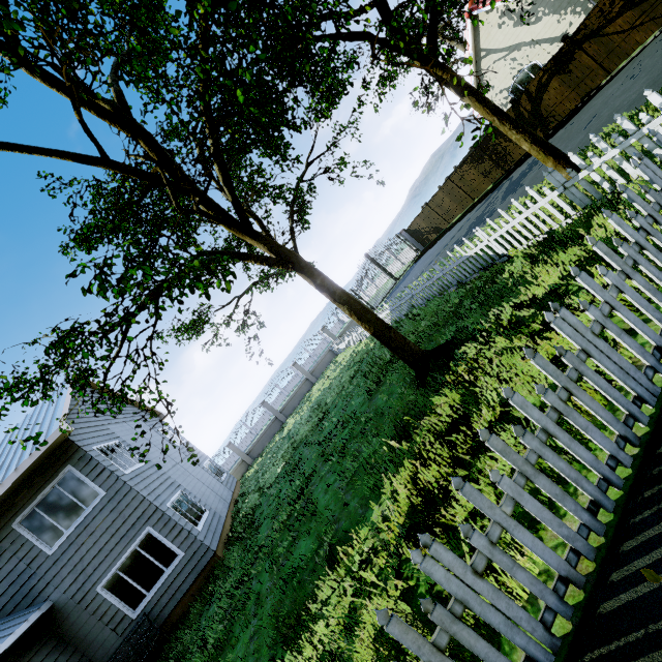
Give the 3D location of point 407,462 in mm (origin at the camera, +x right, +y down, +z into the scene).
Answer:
(1060, 1838, 4613)

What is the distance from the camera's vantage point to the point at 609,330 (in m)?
2.69

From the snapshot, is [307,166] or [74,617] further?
[307,166]

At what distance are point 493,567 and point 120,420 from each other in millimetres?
16007

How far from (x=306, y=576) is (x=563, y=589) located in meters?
3.76

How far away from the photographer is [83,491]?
32.5 ft

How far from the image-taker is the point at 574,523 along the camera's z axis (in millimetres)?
2506

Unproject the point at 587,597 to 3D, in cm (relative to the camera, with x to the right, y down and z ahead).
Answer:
(166, 173, 214)

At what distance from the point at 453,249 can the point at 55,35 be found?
14802mm

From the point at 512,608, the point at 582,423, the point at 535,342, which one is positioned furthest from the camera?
the point at 535,342

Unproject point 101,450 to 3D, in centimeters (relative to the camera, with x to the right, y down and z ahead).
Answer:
(-762, 398, 1102)

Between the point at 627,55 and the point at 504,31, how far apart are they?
680cm

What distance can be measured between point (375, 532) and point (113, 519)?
9435 mm

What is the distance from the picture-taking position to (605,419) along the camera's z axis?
2.50 m

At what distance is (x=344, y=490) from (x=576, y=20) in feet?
71.2

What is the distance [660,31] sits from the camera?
1109 centimetres

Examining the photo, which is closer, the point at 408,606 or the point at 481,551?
the point at 481,551

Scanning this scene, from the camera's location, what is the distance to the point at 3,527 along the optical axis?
933cm

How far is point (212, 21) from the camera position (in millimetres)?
4352

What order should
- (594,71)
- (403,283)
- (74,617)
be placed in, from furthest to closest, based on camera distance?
(403,283), (594,71), (74,617)

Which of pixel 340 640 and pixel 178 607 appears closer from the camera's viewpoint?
pixel 340 640

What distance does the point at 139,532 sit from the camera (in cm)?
995

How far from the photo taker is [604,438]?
8.10 feet
